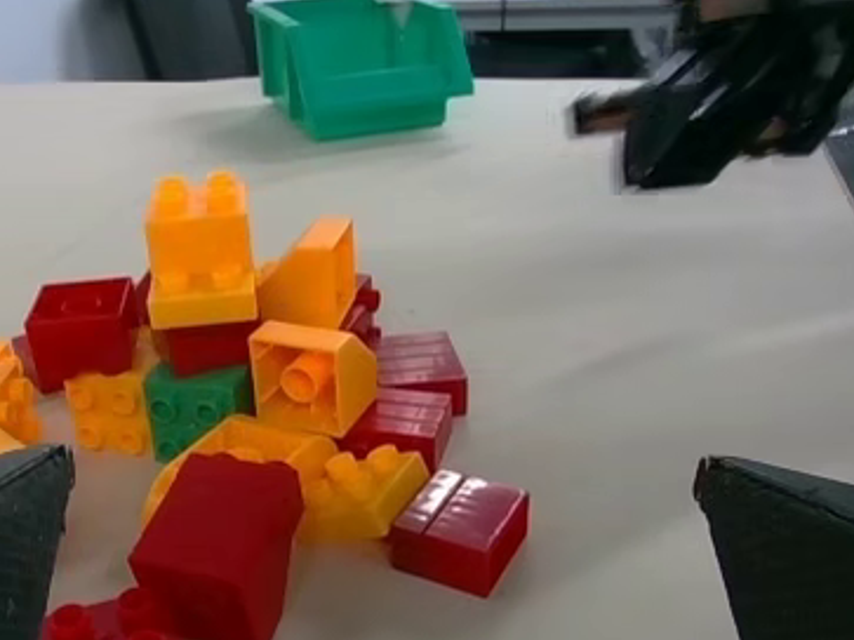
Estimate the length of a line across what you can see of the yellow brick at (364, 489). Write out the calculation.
True span: about 2.1 cm
Edges: (364, 462), (364, 540)
Span in pixels = 540 - 462 = 78 px
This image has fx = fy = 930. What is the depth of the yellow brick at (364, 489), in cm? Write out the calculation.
Depth = focal length * true span / span in pixels = 930 * 2.1 / 78 = 25.0 cm
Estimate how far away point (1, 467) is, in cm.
8.9
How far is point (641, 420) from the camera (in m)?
0.31
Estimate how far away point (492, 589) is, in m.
0.24
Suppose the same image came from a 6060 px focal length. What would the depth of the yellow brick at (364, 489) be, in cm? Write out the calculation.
Depth = focal length * true span / span in pixels = 6060 * 2.1 / 78 = 163.2 cm
